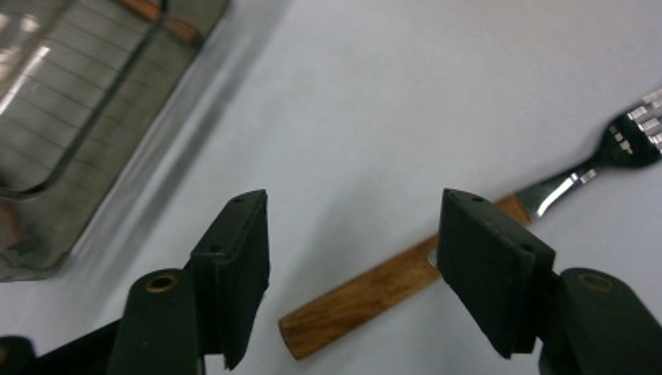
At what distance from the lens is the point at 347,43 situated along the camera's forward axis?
6.28 inches

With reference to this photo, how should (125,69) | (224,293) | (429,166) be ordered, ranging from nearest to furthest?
(224,293) < (125,69) < (429,166)

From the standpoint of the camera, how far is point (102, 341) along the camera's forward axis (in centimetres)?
6.3

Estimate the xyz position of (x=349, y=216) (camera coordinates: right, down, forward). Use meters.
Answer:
(0.007, 0.011, 0.142)

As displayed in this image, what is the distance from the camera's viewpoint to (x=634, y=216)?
0.454 feet

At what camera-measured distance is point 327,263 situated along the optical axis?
13.8 centimetres

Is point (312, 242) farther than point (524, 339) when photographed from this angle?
Yes

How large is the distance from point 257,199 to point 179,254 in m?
0.067

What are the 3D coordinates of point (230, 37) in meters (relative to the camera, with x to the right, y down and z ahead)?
(-0.046, -0.069, 0.162)

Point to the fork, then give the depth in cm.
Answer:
(404, 278), 12.7 cm

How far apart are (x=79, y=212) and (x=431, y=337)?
142 mm

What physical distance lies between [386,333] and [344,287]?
0.025m

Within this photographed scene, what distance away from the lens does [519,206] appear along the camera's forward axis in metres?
0.129

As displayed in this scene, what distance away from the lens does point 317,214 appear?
0.143 meters

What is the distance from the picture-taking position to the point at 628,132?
0.143 meters

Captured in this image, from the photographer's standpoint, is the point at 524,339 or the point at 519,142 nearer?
the point at 524,339

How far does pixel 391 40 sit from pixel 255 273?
122 mm

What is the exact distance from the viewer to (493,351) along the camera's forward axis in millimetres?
129
